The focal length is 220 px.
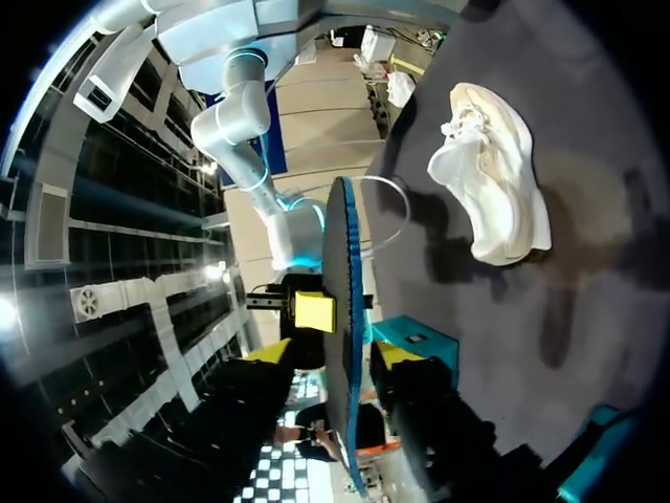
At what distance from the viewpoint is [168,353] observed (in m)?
3.613

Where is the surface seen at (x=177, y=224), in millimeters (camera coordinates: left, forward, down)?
(4075, 4717, -830)

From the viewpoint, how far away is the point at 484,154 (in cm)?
19.4

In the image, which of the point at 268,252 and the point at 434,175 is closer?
the point at 434,175

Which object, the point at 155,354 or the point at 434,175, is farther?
the point at 155,354

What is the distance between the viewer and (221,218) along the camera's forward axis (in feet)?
18.408

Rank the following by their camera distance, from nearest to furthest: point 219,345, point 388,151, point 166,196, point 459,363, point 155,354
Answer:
point 459,363, point 388,151, point 155,354, point 166,196, point 219,345

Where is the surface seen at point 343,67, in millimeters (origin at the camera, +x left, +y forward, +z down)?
(-138, 2087, -2439)

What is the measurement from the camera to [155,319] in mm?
3532

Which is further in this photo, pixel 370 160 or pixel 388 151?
pixel 370 160

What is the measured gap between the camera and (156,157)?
3.622 metres

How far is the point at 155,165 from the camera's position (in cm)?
365.0

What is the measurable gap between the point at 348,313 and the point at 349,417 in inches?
2.01

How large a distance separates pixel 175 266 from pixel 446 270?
5.748 m

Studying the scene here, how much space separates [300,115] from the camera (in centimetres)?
218.8

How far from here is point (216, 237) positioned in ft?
20.055

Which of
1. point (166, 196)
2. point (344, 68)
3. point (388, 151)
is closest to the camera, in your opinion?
point (388, 151)

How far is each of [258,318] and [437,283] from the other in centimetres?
236.2

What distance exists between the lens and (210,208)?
19.631 ft

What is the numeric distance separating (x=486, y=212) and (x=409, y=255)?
452 millimetres

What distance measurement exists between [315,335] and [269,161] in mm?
1943

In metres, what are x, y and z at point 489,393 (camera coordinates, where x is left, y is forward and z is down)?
(-0.334, 0.316, 0.293)

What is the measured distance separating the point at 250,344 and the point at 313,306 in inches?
294.26
